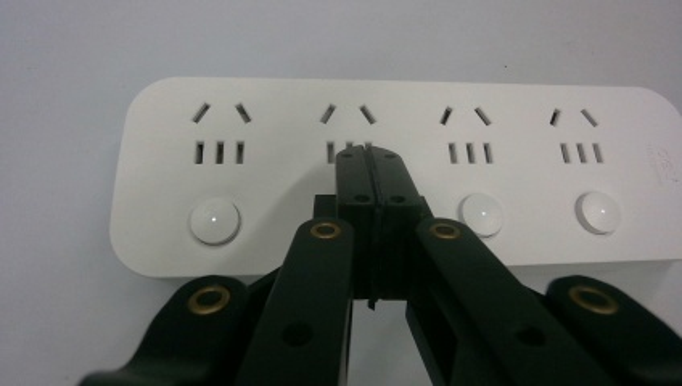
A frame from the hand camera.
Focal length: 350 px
Point (73,285) or point (644,74): which one is farther away from the camera?
Answer: I'd go with point (644,74).
Give the depth of point (484,200) relative to the camera.
Answer: It's about 11.4 centimeters away.
What distance separates point (61,309) from the camera?
Answer: It's about 12.2 centimeters away.
How far back from the lens is point (42,60)?
Answer: That's 15.2 centimeters.
